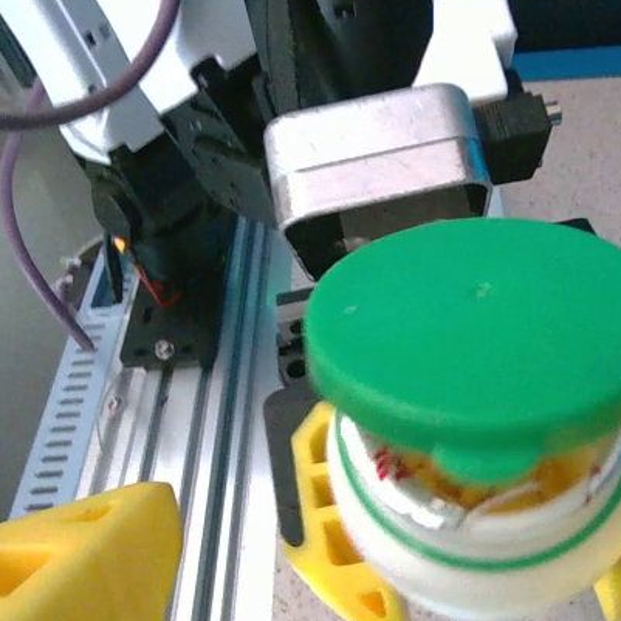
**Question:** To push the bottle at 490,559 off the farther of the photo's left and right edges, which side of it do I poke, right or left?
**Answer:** Right

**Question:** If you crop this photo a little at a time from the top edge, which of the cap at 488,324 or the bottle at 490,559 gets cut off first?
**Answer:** The cap

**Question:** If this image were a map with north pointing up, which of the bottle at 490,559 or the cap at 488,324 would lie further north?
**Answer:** The cap

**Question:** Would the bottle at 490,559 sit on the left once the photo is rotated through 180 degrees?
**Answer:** Yes

